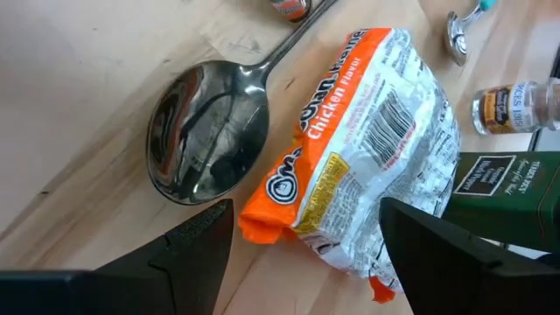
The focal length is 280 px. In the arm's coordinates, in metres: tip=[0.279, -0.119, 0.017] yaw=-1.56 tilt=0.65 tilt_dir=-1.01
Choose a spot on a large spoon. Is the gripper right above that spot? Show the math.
Large spoon: at (206, 131)
Spot straight below the gripper: (308, 209)
Gap right in the picture ≈ -0.039 m
Gap up in the picture ≈ 0.029 m
Picture right, in the arm's axes = (cos(yaw), sin(yaw)) = (cos(-1.56), sin(-1.56)) = (0.011, -1.000)
Picture up, in the arm's axes = (-sin(yaw), cos(yaw)) = (1.000, 0.011)
Move = gap right × picture right + gap up × picture up = -0.039 × (0.011, -1.000) + 0.029 × (1.000, 0.011) = (0.029, 0.039) m
New position = tip + move = (0.279, -0.119) + (0.029, 0.039) = (0.308, -0.080) m
Length of the move = √(0.029² + 0.039²) = 0.049 m
Lined up (within 0.02 m)? 0.049 ≥ 0.02, so no
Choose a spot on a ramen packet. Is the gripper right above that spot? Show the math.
Ramen packet: at (363, 139)
Spot straight below the gripper: (308, 209)
Gap right in the picture ≈ 0.023 m
Gap up in the picture ≈ 0.028 m
Picture right, in the arm's axes = (cos(yaw), sin(yaw)) = (cos(-1.56), sin(-1.56)) = (0.011, -1.000)
Picture up, in the arm's axes = (-sin(yaw), cos(yaw)) = (1.000, 0.011)
Move = gap right × picture right + gap up × picture up = 0.023 × (0.011, -1.000) + 0.028 × (1.000, 0.011) = (0.028, -0.023) m
New position = tip + move = (0.279, -0.119) + (0.028, -0.023) = (0.307, -0.142) m
Length of the move = √(0.028² + (-0.023)²) = 0.036 m
Lined up (within 0.02 m)? 0.036 ≥ 0.02, so no
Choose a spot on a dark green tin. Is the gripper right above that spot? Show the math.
Dark green tin: at (502, 197)
Spot straight below the gripper: (308, 209)
Gap right in the picture ≈ 0.119 m
Gap up in the picture ≈ -0.002 m
Picture right, in the arm's axes = (cos(yaw), sin(yaw)) = (cos(-1.56), sin(-1.56)) = (0.011, -1.000)
Picture up, in the arm's axes = (-sin(yaw), cos(yaw)) = (1.000, 0.011)
Move = gap right × picture right + gap up × picture up = 0.119 × (0.011, -1.000) + (-0.002) × (1.000, 0.011) = (-0.001, -0.119) m
New position = tip + move = (0.279, -0.119) + (-0.001, -0.119) = (0.278, -0.238) m
Length of the move = √((-0.001)² + (-0.119)²) = 0.119 m
Lined up (within 0.02 m)? 0.119 ≥ 0.02, so no
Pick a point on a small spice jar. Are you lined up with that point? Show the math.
Small spice jar: at (516, 104)
Spot straight below the gripper: (308, 209)
Gap right in the picture ≈ 0.202 m
Gap up in the picture ≈ 0.059 m
Picture right, in the arm's axes = (cos(yaw), sin(yaw)) = (cos(-1.56), sin(-1.56)) = (0.011, -1.000)
Picture up, in the arm's axes = (-sin(yaw), cos(yaw)) = (1.000, 0.011)
Move = gap right × picture right + gap up × picture up = 0.202 × (0.011, -1.000) + 0.059 × (1.000, 0.011) = (0.061, -0.201) m
New position = tip + move = (0.279, -0.119) + (0.061, -0.201) = (0.340, -0.320) m
Length of the move = √(0.061² + (-0.201)²) = 0.210 m
Lined up (within 0.02 m)? 0.210 ≥ 0.02, so no
